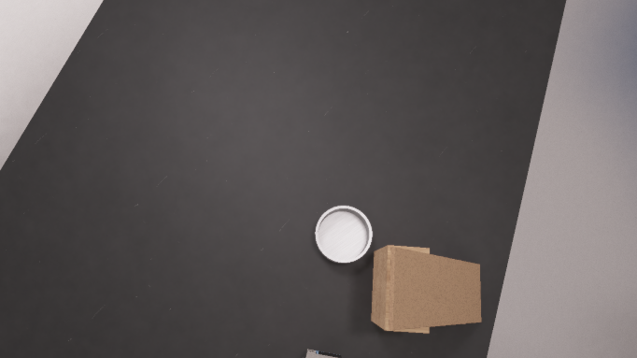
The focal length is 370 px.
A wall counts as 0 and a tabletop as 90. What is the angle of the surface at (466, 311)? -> Approx. 45°.
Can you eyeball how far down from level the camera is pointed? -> Approx. 75°.
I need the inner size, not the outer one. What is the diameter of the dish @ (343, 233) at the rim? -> Approx. 6 cm.
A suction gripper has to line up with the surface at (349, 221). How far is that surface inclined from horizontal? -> Approx. 0°.
